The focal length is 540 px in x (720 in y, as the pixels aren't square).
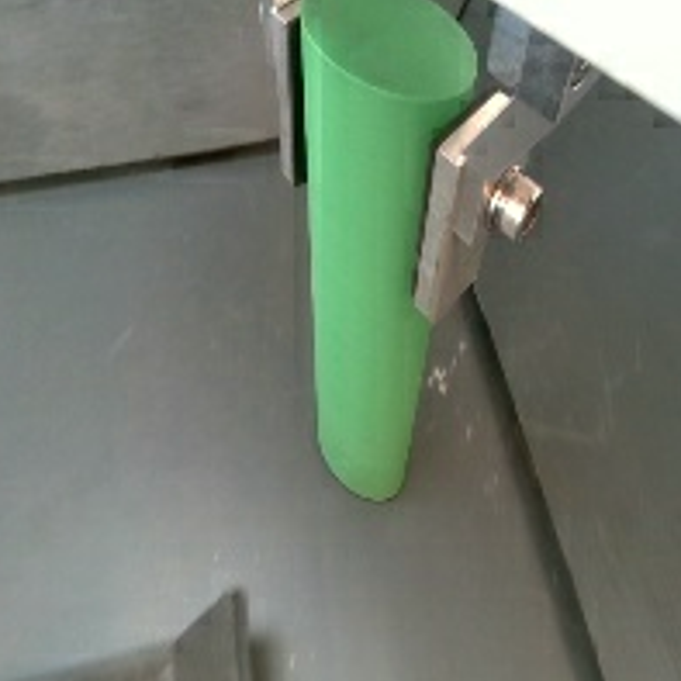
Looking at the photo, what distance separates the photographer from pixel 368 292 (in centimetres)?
15.8

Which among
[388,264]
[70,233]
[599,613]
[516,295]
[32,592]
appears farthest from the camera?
[70,233]

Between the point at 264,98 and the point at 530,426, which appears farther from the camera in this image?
the point at 264,98

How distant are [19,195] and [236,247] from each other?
0.136 meters

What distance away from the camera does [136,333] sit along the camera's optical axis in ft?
0.888

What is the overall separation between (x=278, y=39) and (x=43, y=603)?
18.6 centimetres

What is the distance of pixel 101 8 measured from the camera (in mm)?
298

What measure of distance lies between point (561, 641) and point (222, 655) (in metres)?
0.126

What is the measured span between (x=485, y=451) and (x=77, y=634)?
17.5 cm

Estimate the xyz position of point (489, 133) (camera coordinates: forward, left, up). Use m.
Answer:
(0.108, -0.030, 0.031)

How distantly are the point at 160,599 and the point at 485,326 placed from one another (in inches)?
6.85

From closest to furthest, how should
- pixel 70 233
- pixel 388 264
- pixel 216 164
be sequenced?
1. pixel 388 264
2. pixel 70 233
3. pixel 216 164

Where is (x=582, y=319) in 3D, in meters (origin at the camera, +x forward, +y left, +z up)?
(0.223, -0.100, 0.007)

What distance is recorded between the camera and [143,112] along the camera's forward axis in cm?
31.1

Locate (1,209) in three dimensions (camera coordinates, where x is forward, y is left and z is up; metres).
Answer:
(0.310, 0.196, 0.057)

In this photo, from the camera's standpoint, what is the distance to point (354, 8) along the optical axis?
0.132 m

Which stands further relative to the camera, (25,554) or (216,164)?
(216,164)

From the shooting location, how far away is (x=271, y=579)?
217 millimetres

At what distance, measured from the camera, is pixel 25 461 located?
24.0 cm

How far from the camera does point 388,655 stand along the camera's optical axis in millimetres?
204

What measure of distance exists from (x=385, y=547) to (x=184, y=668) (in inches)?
3.26

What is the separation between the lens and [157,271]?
0.288m
